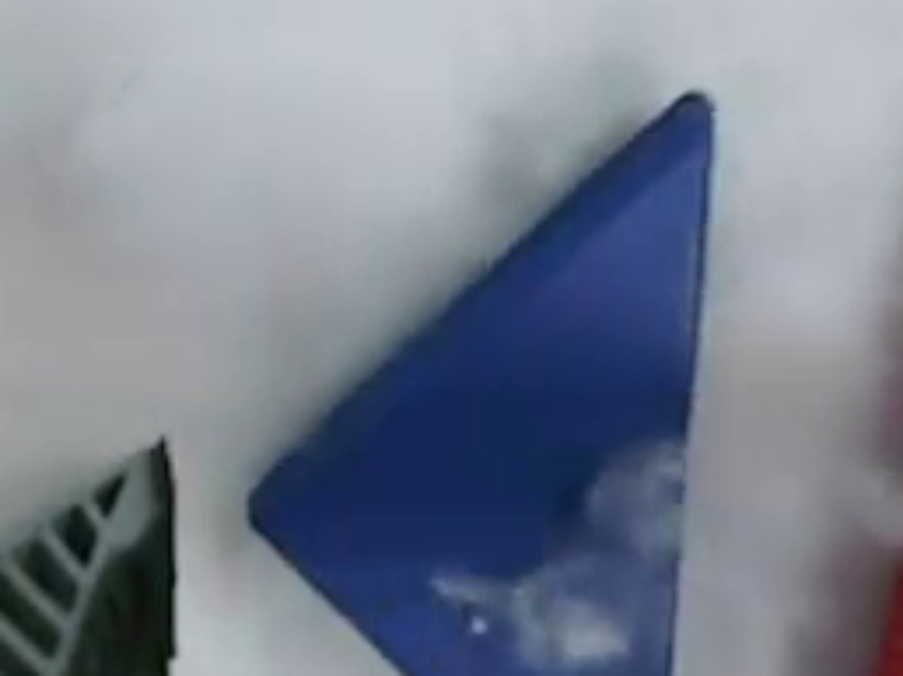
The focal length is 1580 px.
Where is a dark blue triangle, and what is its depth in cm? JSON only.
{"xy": [484, 506], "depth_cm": 12.4}
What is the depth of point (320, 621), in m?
0.131
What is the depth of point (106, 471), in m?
0.122
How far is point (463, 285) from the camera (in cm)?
12.5
